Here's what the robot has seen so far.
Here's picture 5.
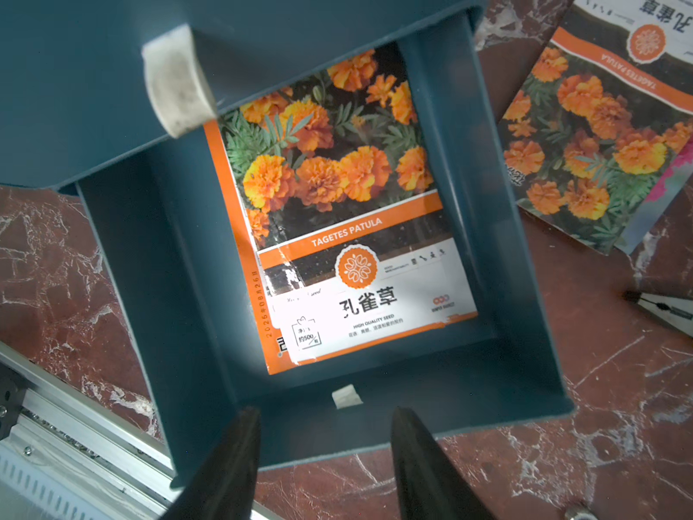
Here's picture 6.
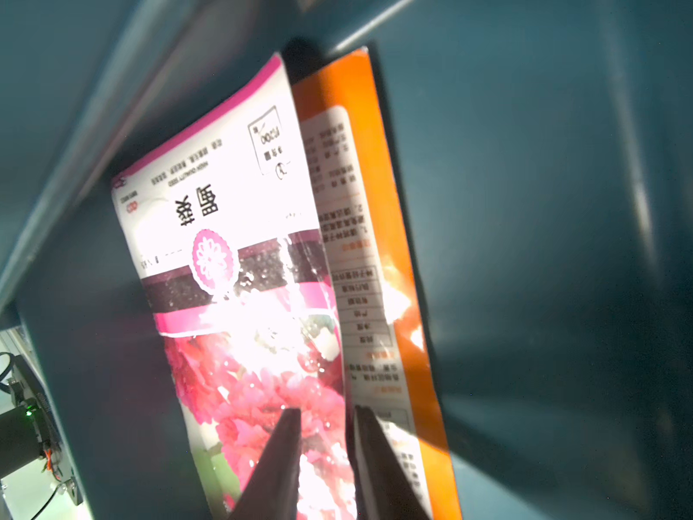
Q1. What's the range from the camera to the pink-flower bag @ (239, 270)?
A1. Estimated at 10.1 centimetres.

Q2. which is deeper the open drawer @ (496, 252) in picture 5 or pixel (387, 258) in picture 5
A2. Pixel (387, 258) in picture 5 lies farther out.

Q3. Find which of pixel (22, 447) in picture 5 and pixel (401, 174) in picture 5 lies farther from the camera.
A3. Pixel (22, 447) in picture 5 lies farther out.

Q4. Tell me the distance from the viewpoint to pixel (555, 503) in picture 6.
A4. I'd estimate 8.8 centimetres.

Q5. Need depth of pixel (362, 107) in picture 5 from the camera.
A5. Maybe 16.4 centimetres.

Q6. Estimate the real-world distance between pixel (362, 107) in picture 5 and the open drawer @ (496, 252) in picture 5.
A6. roughly 10.1 centimetres

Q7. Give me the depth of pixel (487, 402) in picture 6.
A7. The camera is 9.1 centimetres from pixel (487, 402) in picture 6.

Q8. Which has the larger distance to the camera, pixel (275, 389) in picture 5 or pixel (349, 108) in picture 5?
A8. It's pixel (275, 389) in picture 5.

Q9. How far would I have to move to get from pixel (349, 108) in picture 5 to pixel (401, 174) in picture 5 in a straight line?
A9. It's about 4.5 centimetres.

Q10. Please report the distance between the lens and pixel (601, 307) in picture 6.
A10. Around 7.4 centimetres.

